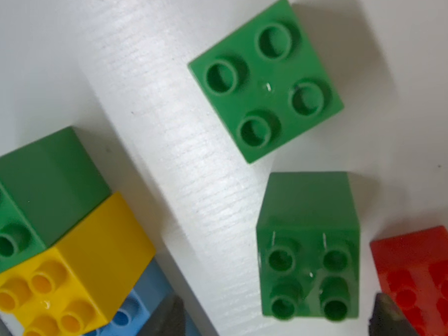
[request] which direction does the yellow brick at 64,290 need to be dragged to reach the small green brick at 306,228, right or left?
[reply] Right.
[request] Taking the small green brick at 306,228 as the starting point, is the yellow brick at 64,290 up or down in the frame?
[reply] Down.
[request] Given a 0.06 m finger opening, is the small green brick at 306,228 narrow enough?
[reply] Yes.
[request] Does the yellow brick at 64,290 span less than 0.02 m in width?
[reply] No.
